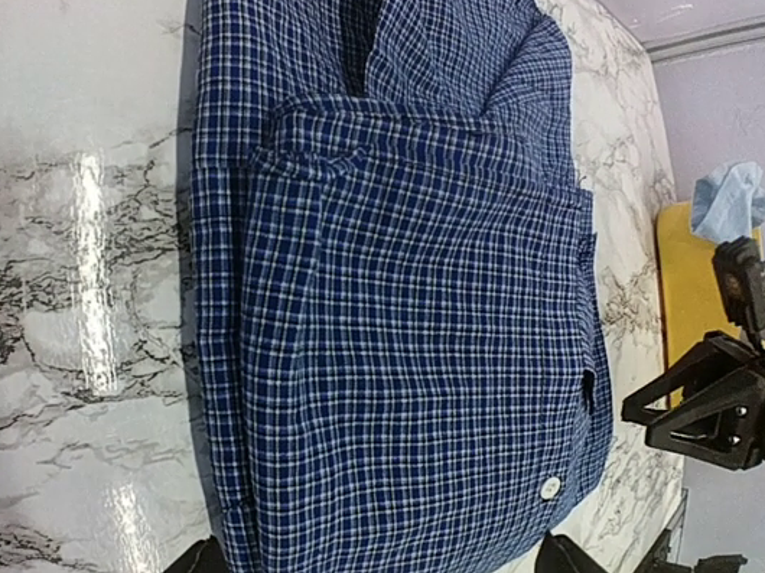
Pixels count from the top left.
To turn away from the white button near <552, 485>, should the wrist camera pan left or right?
left
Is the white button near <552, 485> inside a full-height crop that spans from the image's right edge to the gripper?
yes
